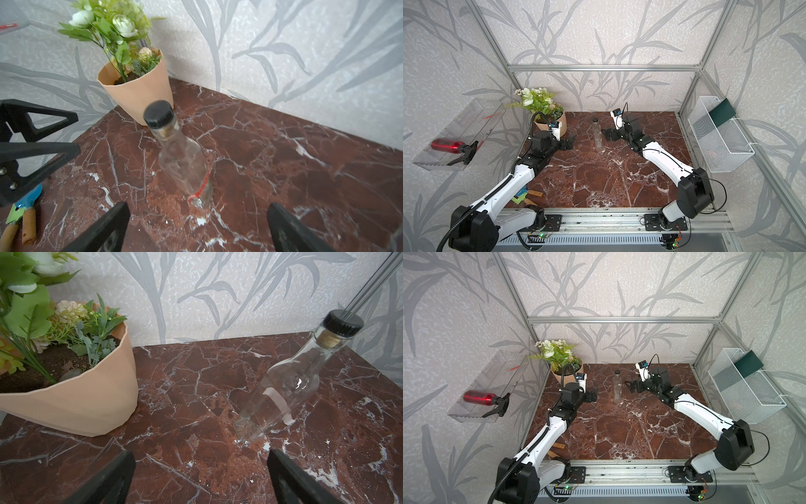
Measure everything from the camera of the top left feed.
In which direction and by how much should the end effector translate sideways to align with the cap at pixel (158, 113)? Give it in m.
Answer:
Left by 0.037 metres.
in gripper frame, up/down to the cap at pixel (158, 113)? Give it in m.
Answer:
Up by 0.038 metres.
Compute the distance along the gripper's forward axis from the finger tips to the cap at pixel (158, 113). Give it in m.
Answer:
0.061 metres.
